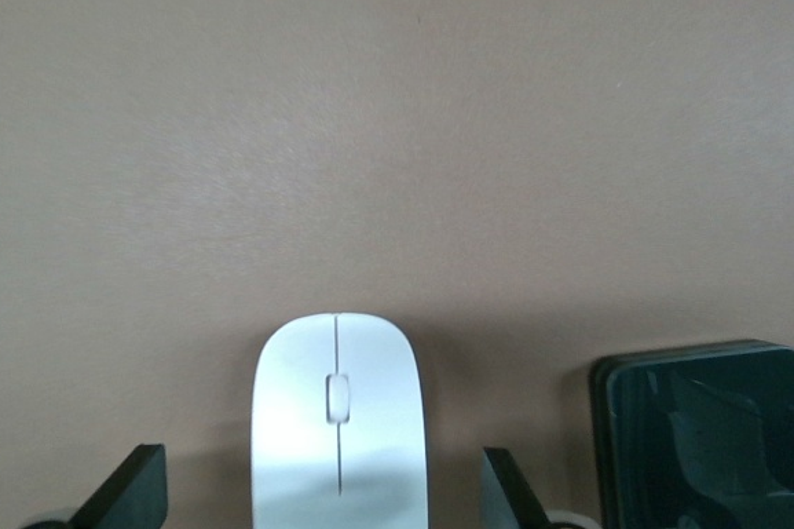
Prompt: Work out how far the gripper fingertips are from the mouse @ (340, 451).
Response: Distance from the claw tips to the mouse @ (340, 451) is estimated at 0.8 cm.

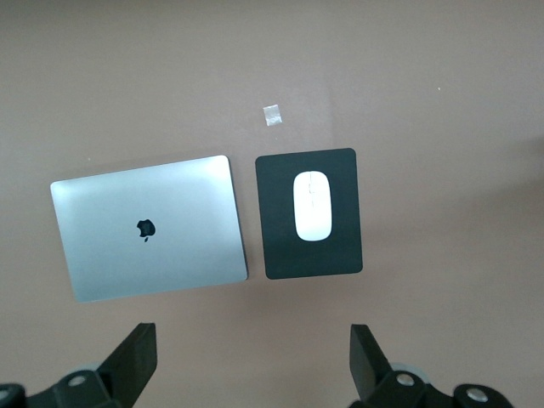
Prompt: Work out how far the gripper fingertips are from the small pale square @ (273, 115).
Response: Distance from the claw tips to the small pale square @ (273, 115) is estimated at 41.9 cm.

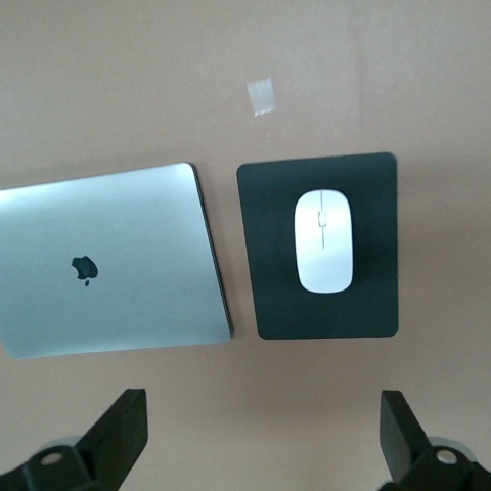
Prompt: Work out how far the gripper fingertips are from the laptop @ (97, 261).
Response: Distance from the claw tips to the laptop @ (97, 261) is estimated at 35.8 cm.

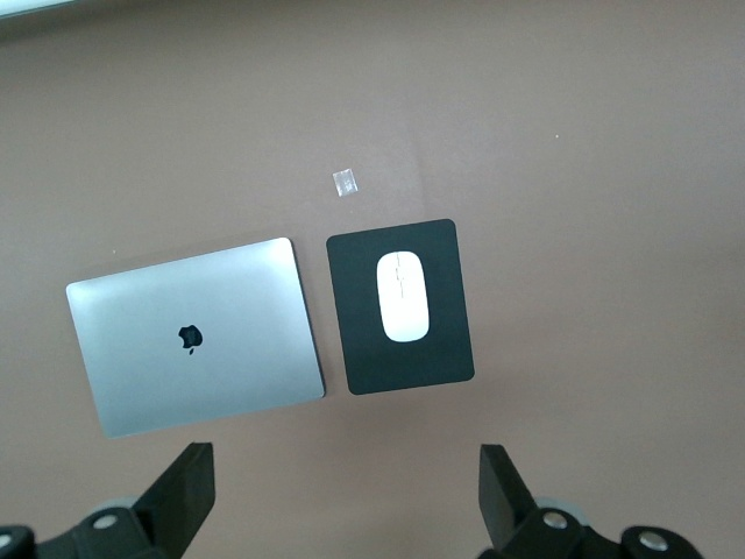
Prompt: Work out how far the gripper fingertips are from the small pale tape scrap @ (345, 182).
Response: Distance from the claw tips to the small pale tape scrap @ (345, 182) is estimated at 44.1 cm.

